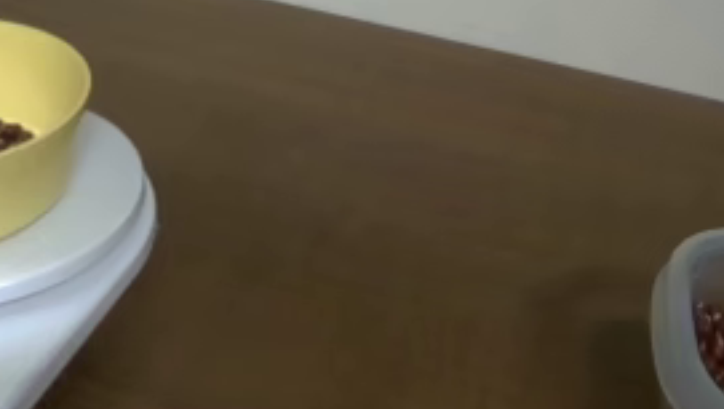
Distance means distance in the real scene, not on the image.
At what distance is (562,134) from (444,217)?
0.417 feet

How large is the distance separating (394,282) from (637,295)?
0.379 feet

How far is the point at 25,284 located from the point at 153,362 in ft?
0.18

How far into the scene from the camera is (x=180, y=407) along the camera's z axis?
32.2cm

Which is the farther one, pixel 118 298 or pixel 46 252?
pixel 118 298

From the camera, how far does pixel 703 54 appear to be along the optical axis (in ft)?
1.92

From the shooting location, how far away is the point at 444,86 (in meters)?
0.56

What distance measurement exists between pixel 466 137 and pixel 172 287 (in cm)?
21.2

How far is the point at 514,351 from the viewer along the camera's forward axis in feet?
1.21

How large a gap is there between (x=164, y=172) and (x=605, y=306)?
0.736 ft

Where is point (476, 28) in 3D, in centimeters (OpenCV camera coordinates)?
(8.3, -12.8, 61.6)

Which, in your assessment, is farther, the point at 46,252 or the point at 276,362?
the point at 276,362

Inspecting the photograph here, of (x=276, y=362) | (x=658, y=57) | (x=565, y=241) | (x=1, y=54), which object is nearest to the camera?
(x=276, y=362)

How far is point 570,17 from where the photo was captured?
0.59 m

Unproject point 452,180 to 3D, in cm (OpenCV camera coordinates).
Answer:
(5.0, -1.4, 47.2)

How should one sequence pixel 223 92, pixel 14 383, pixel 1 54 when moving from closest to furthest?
pixel 14 383 → pixel 1 54 → pixel 223 92

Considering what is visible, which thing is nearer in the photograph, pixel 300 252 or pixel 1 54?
pixel 1 54

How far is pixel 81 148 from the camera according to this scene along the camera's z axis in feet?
1.24

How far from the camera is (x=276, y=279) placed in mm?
387

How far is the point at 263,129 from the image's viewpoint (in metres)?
0.49

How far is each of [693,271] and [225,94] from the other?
304 millimetres

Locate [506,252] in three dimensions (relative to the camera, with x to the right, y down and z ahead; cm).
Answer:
(7.0, 2.3, 42.5)

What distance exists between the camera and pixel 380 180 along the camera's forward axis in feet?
1.52
